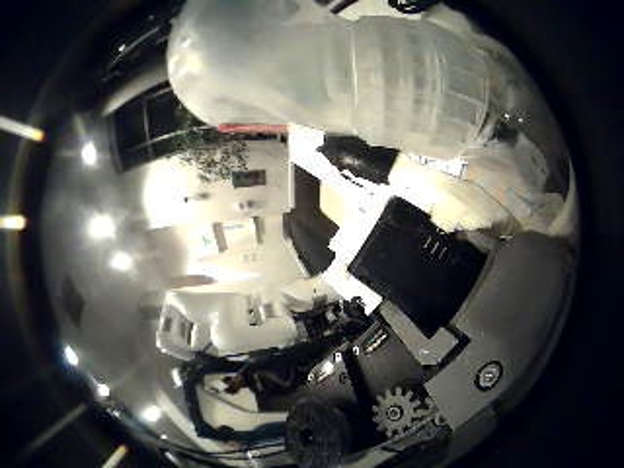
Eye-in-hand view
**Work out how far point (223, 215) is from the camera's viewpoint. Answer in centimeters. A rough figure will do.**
approx. 313 centimeters

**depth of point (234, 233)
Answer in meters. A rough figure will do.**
approx. 3.65 meters

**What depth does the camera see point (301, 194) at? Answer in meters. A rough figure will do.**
approx. 3.10 meters

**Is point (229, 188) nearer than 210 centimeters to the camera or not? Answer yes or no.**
no

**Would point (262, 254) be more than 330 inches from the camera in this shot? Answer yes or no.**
no

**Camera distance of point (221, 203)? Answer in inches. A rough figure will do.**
approx. 117 inches

